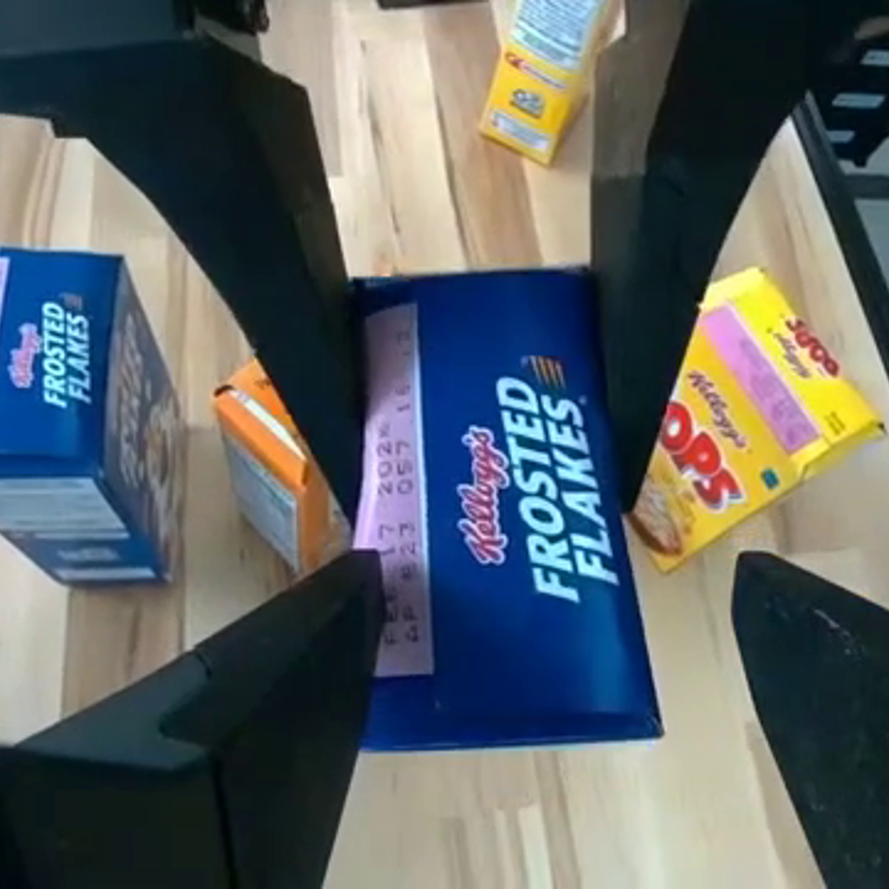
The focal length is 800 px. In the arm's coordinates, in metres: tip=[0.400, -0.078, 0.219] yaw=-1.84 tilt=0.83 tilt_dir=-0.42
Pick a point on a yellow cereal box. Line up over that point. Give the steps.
Yellow cereal box: at (529, 70)
Going straight down, the gripper lands at: (568, 591)
Error right in the image ≈ 0.033 m (as if seen from straight overhead; perspective puts the point's pixel left of the landing spot)
Error up in the image ≈ 0.319 m
Image right, in the arm's axes = (cos(yaw), sin(yaw)) = (cos(-1.84), sin(-1.84)) = (-0.266, -0.964)
Image up, in the arm's axes = (-sin(yaw), cos(yaw)) = (0.964, -0.266)
Move = error right × image right + error up × image up = 0.033 × (-0.266, -0.964) + 0.319 × (0.964, -0.266) = (0.299, -0.117) m
New position = tip + move = (0.400, -0.078) + (0.299, -0.117) = (0.699, -0.195) m
Length of the move = √(0.299² + (-0.117)²) = 0.321 m
Lined up already (within 0.02 m)? 0.321 ≥ 0.02, so no
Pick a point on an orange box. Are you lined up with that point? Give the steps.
Orange box: at (287, 507)
Going straight down, the gripper lands at: (568, 591)
Error right in the image ≈ -0.055 m
Error up in the image ≈ 0.067 m
Image right, in the arm's axes = (cos(yaw), sin(yaw)) = (cos(-1.84), sin(-1.84)) = (-0.266, -0.964)
Image up, in the arm's axes = (-sin(yaw), cos(yaw)) = (0.964, -0.266)
Move = error right × image right + error up × image up = -0.055 × (-0.266, -0.964) + 0.067 × (0.964, -0.266) = (0.079, 0.035) m
New position = tip + move = (0.400, -0.078) + (0.079, 0.035) = (0.479, -0.043) m
Length of the move = √(0.079² + 0.035²) = 0.086 m
Lined up (within 0.02 m)? 0.086 ≥ 0.02, so no
